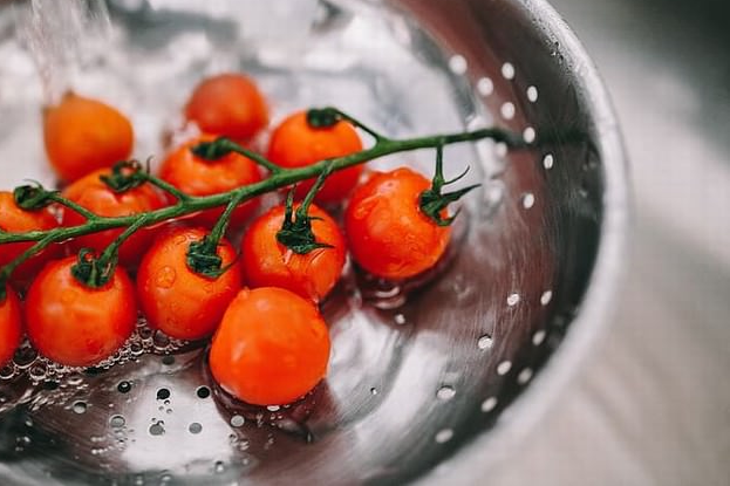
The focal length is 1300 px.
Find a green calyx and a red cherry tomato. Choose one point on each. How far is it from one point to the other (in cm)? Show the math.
Green calyx: pixel (298, 230), depth ≈ 32.4 cm
Red cherry tomato: pixel (270, 347), depth ≈ 30.7 cm
Difference across the image ≈ 2.8 cm
Depth difference = 32.4 - 30.7 = 1.7 cm
Straight-line distance = √(difference across the image² + depth difference²) = √(2.8² + 1.7²) = 3.3 cm
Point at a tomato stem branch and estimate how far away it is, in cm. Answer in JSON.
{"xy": [195, 202], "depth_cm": 32.4}
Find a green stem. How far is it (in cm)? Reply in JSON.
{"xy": [232, 194], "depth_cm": 32.8}
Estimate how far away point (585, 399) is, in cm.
38.7
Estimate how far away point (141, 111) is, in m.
0.39
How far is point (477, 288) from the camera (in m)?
0.35
